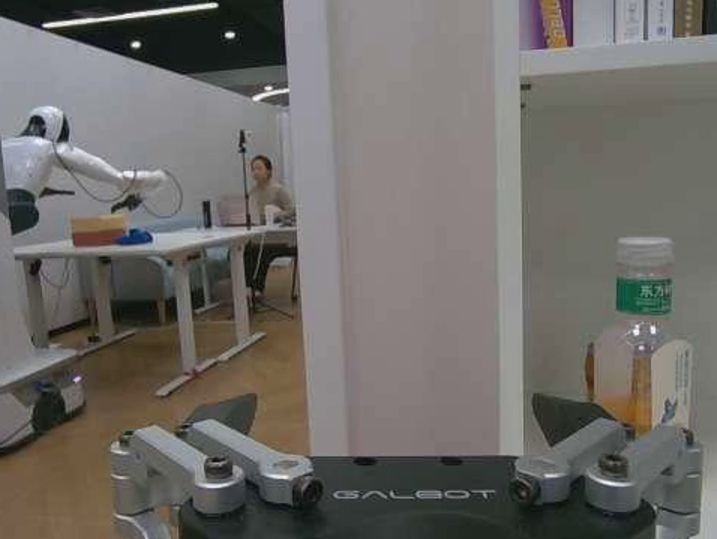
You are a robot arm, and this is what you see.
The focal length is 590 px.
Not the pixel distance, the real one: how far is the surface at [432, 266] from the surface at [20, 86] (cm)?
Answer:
about 451.5 centimeters
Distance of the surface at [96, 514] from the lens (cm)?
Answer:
about 187.5 centimeters
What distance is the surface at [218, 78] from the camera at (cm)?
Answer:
about 674.9 centimeters
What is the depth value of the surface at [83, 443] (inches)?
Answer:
about 95.0 inches
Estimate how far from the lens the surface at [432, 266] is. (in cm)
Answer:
about 71.3 centimeters
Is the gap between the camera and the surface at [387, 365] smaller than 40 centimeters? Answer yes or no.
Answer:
no
